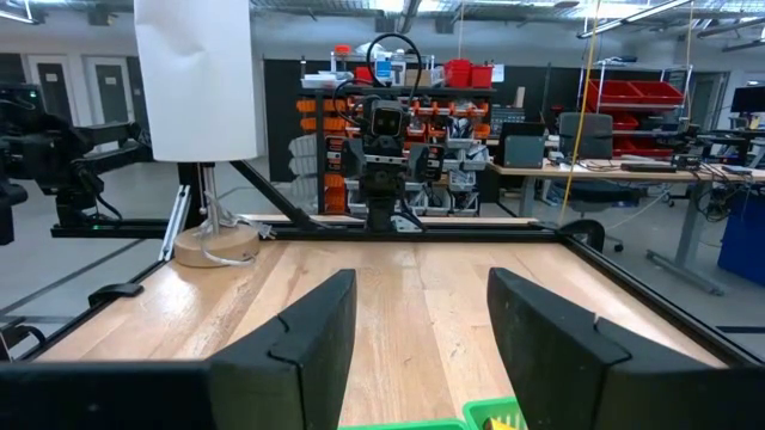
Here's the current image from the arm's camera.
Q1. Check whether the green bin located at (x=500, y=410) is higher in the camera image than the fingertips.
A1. no

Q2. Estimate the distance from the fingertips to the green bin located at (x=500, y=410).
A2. roughly 0.206 metres

